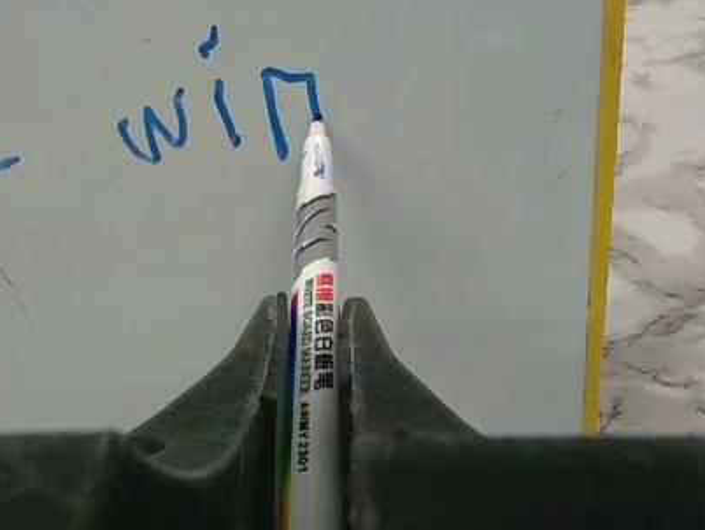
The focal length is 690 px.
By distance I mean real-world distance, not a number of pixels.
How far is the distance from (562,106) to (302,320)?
0.102 metres

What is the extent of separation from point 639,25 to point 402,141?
0.371 meters

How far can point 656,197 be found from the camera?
1.298 ft

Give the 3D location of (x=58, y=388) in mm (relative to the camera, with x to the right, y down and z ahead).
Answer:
(-101, 42, 238)

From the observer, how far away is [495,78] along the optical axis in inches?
7.13

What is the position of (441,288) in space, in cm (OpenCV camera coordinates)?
(2.8, 0.7, 21.8)

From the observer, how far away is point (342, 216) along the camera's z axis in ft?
0.667

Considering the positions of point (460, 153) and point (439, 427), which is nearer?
point (439, 427)

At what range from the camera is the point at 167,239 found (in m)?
0.206

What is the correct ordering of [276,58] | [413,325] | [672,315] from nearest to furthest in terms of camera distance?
[276,58] < [413,325] < [672,315]

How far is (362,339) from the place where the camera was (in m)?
0.120

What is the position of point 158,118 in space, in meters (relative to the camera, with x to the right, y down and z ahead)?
(-0.053, -0.040, 0.185)

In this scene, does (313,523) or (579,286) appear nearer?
(313,523)

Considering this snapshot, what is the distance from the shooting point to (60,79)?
178 millimetres

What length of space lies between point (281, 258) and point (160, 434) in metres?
0.131

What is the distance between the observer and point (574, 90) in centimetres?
18.3

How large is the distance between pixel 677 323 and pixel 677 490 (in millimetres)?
352

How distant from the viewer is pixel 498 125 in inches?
7.42

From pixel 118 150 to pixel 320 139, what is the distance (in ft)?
0.189

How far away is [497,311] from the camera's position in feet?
0.734

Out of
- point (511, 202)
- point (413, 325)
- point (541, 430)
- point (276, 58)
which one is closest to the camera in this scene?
point (276, 58)

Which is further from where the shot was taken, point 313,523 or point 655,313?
point 655,313
